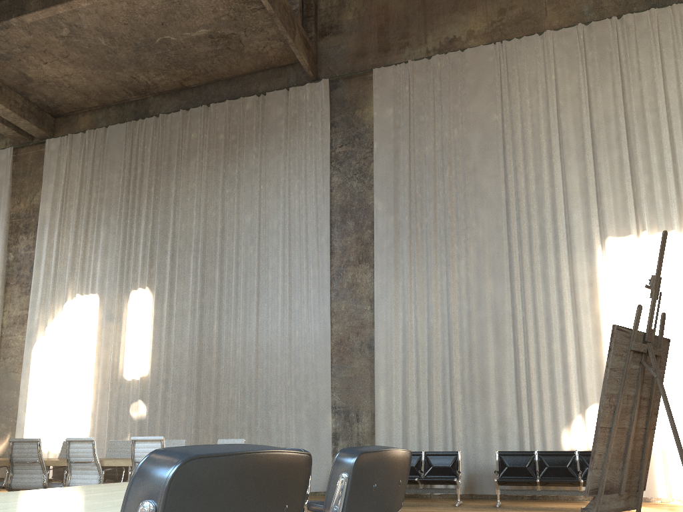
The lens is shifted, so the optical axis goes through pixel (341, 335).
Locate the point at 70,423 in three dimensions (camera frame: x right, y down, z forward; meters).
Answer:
(-6.09, 1.97, 13.16)

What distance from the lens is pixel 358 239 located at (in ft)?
38.9

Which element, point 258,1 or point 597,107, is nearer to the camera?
point 597,107

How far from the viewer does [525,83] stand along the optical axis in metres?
11.1

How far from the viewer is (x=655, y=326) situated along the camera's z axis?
3.42 m

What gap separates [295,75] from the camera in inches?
515

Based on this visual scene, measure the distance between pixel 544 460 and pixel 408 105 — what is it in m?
7.33

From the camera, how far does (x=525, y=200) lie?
10783 millimetres

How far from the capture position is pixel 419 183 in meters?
11.5

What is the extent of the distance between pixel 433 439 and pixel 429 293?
2694 millimetres

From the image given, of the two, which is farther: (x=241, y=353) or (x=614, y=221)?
(x=241, y=353)

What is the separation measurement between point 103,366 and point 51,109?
6943 millimetres

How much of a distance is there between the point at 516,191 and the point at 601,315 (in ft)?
9.04

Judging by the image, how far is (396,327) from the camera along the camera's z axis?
11.1m

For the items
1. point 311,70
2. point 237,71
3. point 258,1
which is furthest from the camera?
point 237,71

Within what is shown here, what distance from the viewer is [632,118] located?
10.3 metres

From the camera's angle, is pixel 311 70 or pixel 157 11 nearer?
pixel 157 11

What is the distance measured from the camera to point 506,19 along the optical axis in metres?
11.7

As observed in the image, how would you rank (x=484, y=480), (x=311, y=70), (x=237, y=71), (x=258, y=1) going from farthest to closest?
(x=237, y=71) → (x=311, y=70) → (x=258, y=1) → (x=484, y=480)

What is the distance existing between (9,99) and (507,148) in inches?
456

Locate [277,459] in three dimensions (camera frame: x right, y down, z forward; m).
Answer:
(-0.13, 0.26, 1.23)

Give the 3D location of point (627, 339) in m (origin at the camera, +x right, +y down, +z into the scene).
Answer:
(1.60, 0.02, 3.27)

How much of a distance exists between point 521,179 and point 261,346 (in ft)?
19.5
